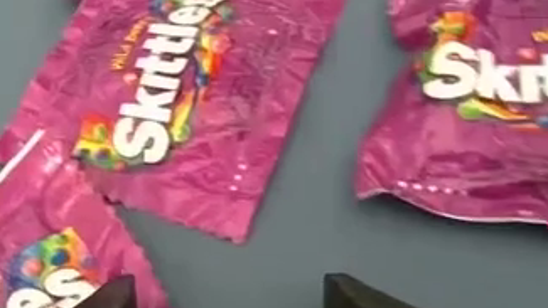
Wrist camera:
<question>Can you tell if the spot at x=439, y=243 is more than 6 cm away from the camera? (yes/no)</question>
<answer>yes</answer>
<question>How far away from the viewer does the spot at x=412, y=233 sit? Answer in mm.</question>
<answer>It's about 118 mm away.</answer>
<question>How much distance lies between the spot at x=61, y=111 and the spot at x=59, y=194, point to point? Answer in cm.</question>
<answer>3 cm</answer>
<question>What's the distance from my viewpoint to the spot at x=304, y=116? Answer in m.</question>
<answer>Roughly 0.14 m from the viewpoint.</answer>
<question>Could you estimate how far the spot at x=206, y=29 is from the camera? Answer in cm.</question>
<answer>15 cm or so.</answer>
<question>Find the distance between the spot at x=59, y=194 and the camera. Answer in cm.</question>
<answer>About 12 cm.</answer>
